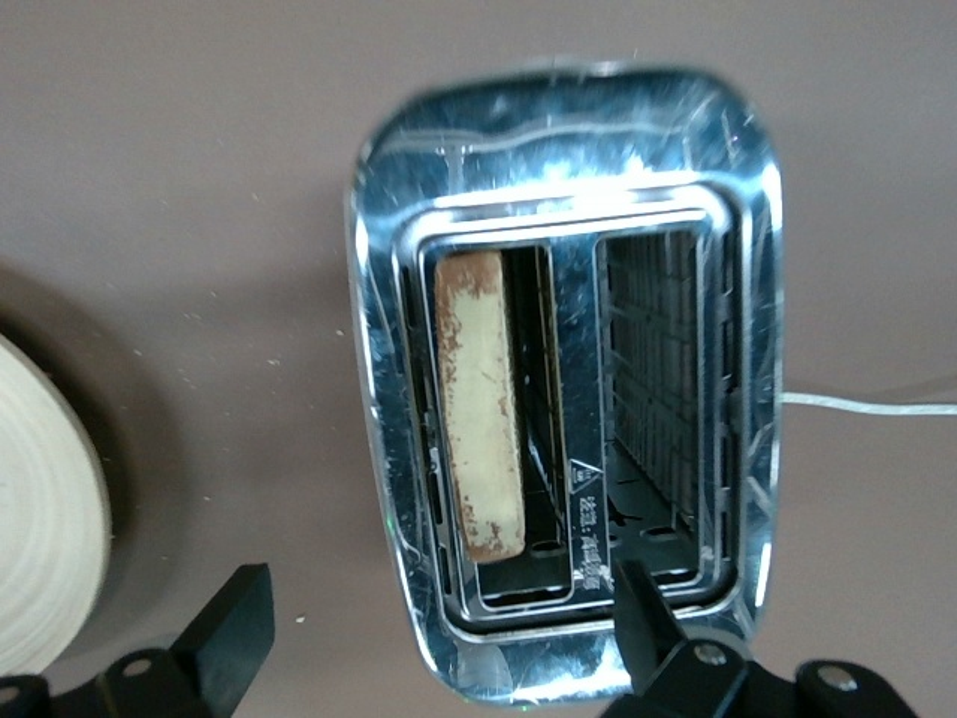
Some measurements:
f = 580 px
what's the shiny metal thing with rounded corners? a toaster
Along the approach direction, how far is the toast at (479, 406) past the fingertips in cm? 4.7
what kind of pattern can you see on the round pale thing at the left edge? it has fine concentric rings on it.
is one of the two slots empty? yes, the slot on the right has nothing in it.
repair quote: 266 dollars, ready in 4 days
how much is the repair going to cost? the repair is quoted at 266 dollars.
